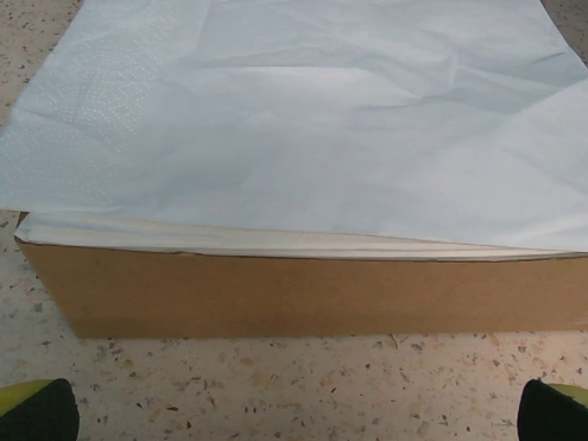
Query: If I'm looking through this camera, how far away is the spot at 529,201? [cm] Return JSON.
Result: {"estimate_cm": 13.7}
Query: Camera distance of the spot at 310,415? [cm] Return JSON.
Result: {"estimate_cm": 15.2}
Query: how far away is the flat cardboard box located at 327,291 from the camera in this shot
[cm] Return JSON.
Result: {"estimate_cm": 14.0}
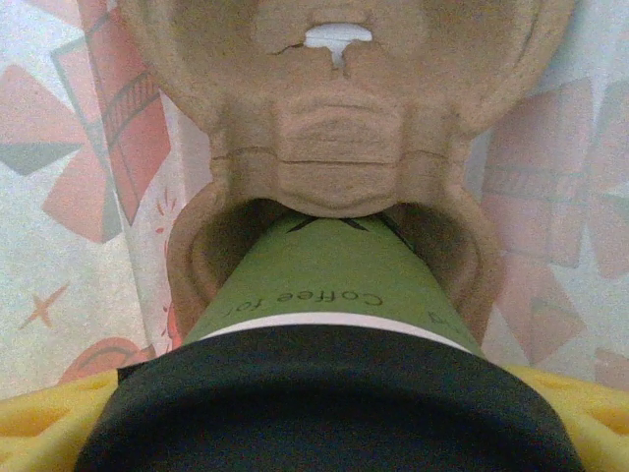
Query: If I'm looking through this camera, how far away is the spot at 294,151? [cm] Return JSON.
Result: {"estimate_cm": 11.0}
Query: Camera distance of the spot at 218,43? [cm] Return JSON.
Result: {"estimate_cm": 12.4}
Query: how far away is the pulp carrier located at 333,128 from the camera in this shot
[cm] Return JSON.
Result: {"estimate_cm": 10.8}
